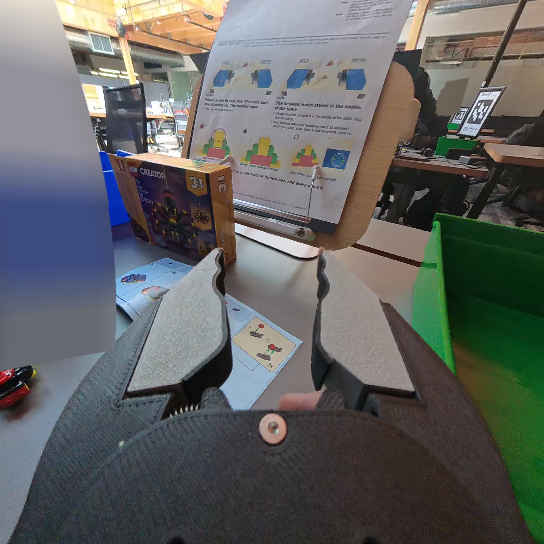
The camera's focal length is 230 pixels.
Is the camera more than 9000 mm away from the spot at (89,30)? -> no
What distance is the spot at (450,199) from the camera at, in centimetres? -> approximately 150.4 cm
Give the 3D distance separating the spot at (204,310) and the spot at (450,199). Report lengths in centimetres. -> approximately 192.4 cm
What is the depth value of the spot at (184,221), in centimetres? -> approximately 33.2 cm
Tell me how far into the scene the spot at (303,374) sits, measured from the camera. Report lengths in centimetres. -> approximately 21.7 cm
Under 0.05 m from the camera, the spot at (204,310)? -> no
